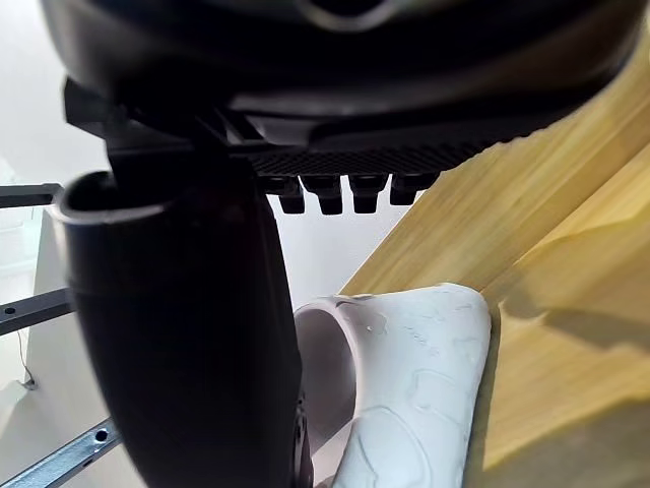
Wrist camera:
Operator: Compared with point [281, 136], is the grey slipper at [406, 386] farther from the camera?
Robot: yes
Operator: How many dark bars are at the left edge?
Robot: Three bars
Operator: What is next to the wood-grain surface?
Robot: A pale slipper is next to the wood-grain surface.
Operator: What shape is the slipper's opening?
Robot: It is a rounded, curved opening.
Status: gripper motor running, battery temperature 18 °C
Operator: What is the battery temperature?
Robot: 18 °C
